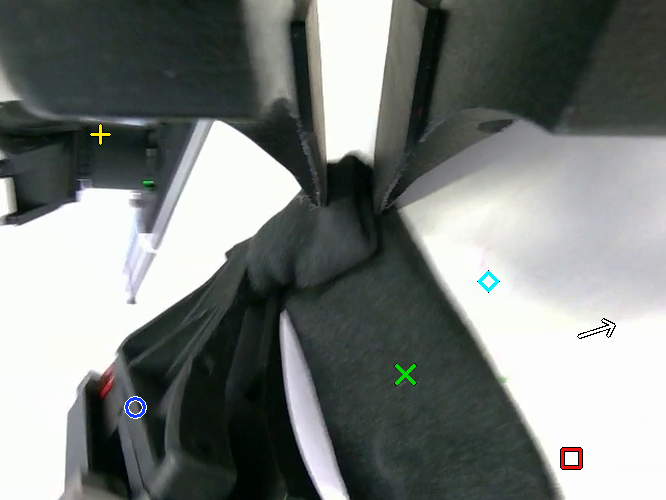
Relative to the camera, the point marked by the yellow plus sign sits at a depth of 14.0 inches.
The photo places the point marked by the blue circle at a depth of 5.2 inches.
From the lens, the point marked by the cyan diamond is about 4.8 inches away.
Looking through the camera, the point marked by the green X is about 5.8 inches away.
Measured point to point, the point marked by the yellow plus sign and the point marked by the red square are 15.7 inches apart.
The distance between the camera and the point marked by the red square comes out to 4.1 inches.
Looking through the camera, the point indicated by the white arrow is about 3.7 inches away.
